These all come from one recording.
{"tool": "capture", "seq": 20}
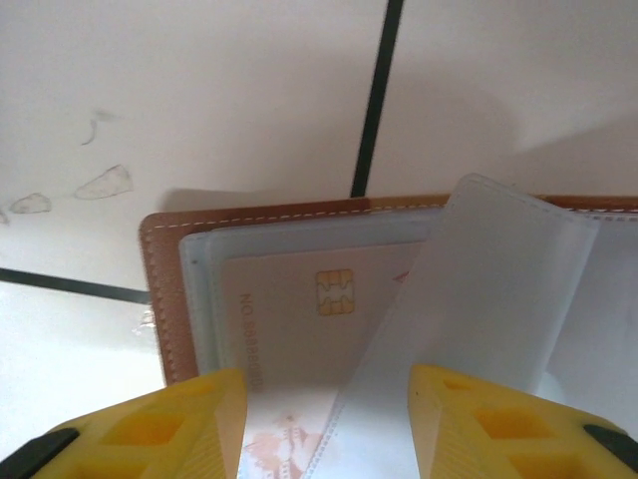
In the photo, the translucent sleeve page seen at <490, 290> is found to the right of the gripper.
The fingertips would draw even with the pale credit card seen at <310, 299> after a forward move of 1.3 centimeters.
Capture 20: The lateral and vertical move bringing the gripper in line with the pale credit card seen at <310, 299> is 0.4 centimeters left and 1.7 centimeters up.
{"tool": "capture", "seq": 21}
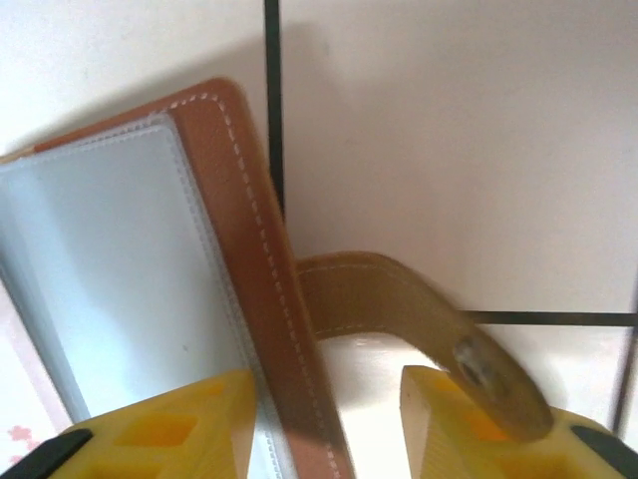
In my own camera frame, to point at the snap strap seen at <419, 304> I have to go up.
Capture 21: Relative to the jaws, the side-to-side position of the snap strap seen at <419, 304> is 2.4 centimeters right.
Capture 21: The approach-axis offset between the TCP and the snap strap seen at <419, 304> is 1.7 centimeters.
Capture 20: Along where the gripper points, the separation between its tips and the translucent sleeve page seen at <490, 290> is 1.2 centimeters.
